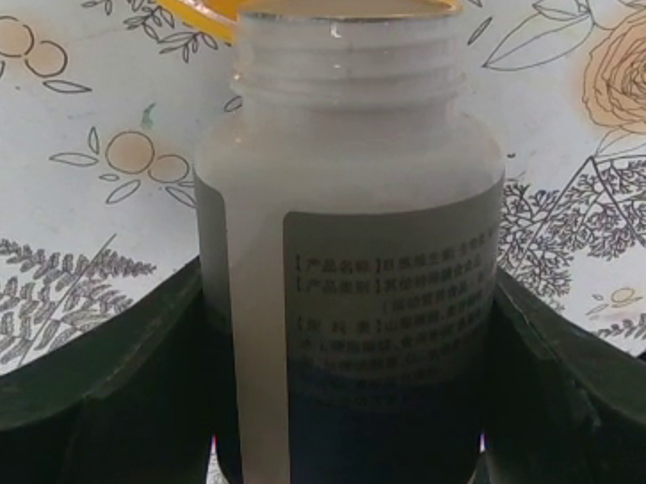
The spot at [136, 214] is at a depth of 18 centimetres.
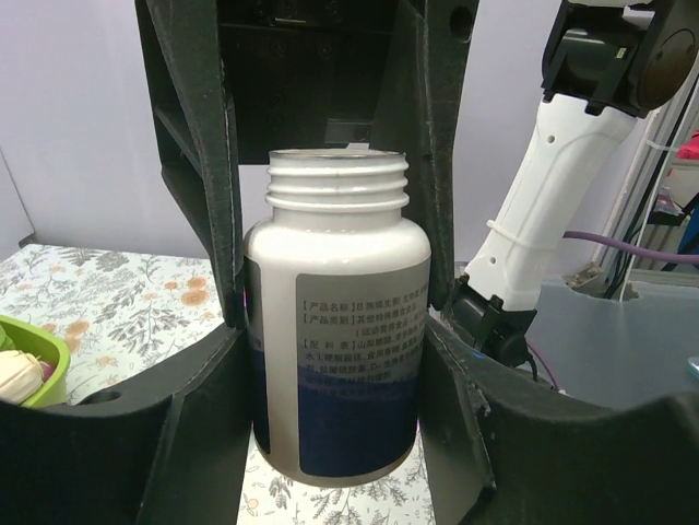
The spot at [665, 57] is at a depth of 31 centimetres.
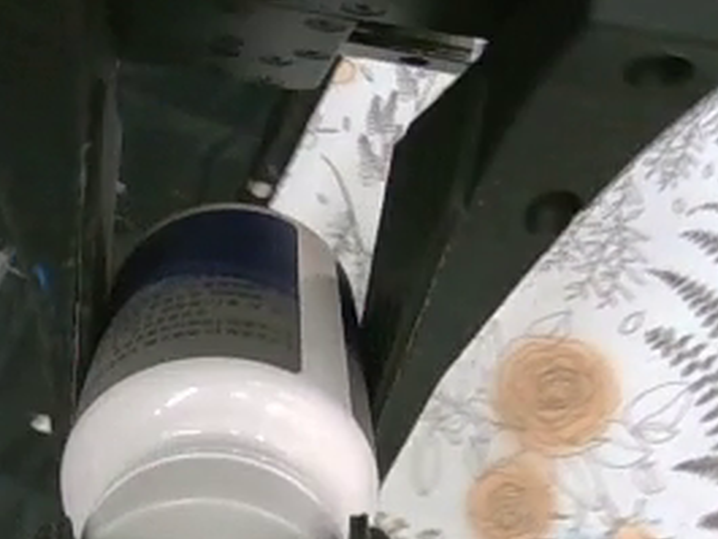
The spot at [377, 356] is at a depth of 19 centimetres.
